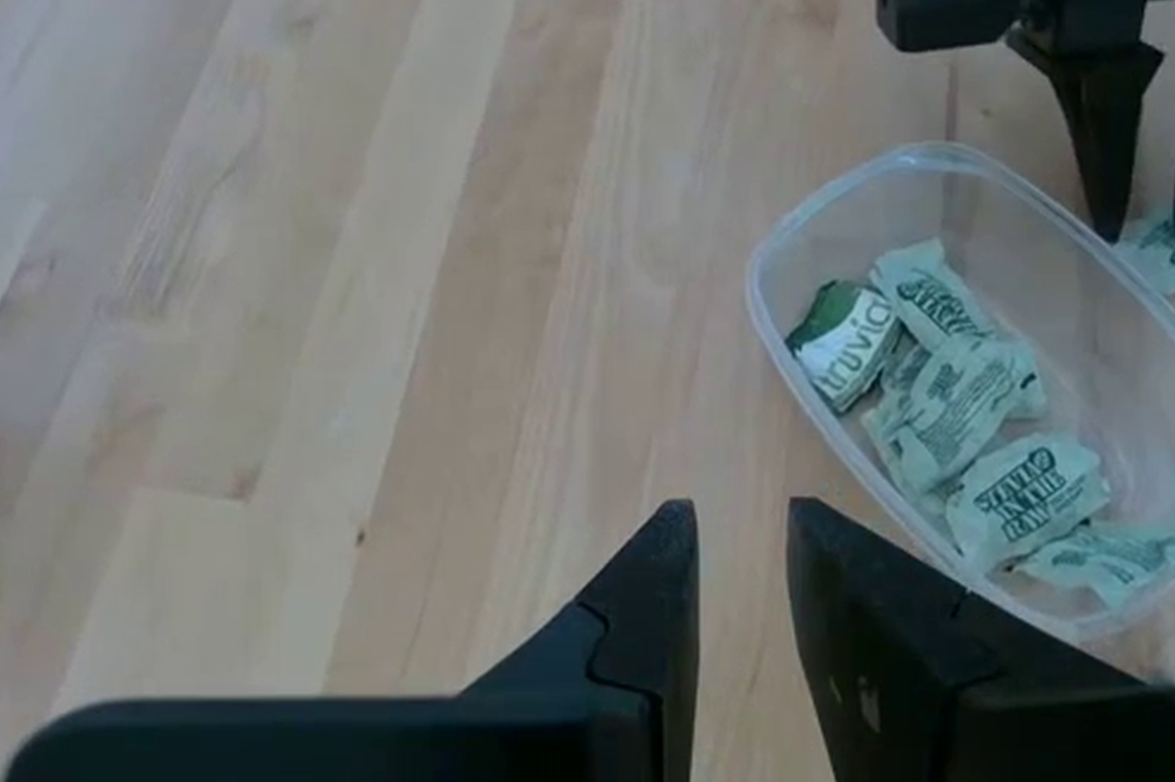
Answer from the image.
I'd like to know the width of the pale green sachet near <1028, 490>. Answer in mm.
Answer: 31
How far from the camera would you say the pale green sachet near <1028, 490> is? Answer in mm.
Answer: 240
